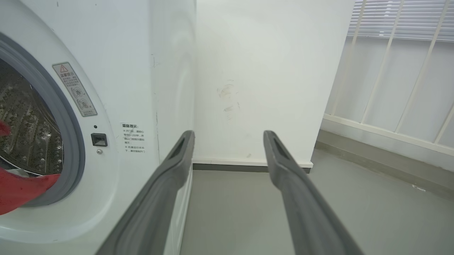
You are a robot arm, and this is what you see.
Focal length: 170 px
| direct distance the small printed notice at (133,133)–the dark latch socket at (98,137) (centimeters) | 7.5 |
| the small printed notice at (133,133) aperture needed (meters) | 0.034 |
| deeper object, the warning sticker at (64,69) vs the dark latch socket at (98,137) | dark latch socket |
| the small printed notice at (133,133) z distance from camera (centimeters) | 26.3 |
